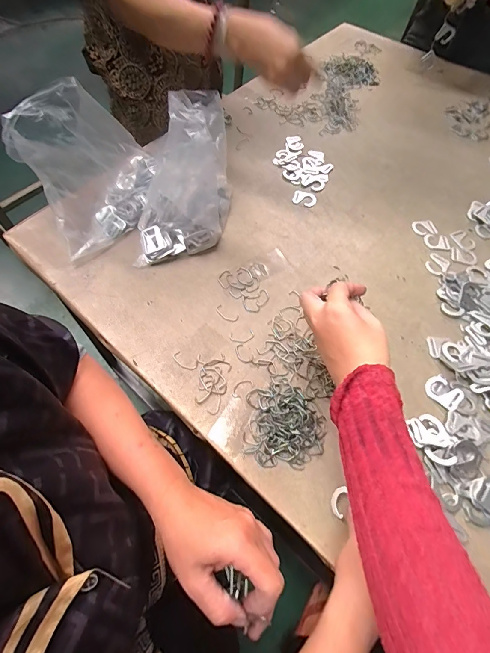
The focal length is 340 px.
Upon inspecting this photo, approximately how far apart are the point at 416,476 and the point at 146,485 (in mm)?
228

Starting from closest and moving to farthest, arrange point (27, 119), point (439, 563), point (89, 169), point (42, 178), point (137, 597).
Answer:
point (439, 563)
point (137, 597)
point (27, 119)
point (42, 178)
point (89, 169)

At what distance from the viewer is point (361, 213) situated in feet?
2.19

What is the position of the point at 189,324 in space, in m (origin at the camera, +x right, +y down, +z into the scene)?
(-0.089, -0.009, 0.529)

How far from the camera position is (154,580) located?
38.8cm

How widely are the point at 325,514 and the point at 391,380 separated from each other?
223 mm

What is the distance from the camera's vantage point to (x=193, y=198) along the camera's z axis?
0.55 meters

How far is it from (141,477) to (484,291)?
595mm

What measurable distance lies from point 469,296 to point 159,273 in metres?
0.52

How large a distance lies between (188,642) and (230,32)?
829mm

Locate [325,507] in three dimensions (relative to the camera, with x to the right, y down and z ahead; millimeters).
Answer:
(91, 209, 453)

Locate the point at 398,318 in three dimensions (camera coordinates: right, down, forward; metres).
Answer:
(0.241, -0.021, 0.572)

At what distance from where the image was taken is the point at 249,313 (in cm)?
54.7

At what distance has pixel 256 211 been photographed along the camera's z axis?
64.5 cm

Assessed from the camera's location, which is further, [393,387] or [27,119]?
[27,119]

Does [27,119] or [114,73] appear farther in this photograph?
[114,73]

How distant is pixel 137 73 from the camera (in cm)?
65.3

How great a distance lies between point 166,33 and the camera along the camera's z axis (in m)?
0.58

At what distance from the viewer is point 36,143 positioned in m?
0.47

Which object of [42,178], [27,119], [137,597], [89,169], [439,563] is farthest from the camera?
[89,169]

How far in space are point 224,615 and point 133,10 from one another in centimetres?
81.8

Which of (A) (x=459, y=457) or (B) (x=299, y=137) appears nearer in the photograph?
(A) (x=459, y=457)

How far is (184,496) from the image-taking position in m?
0.33
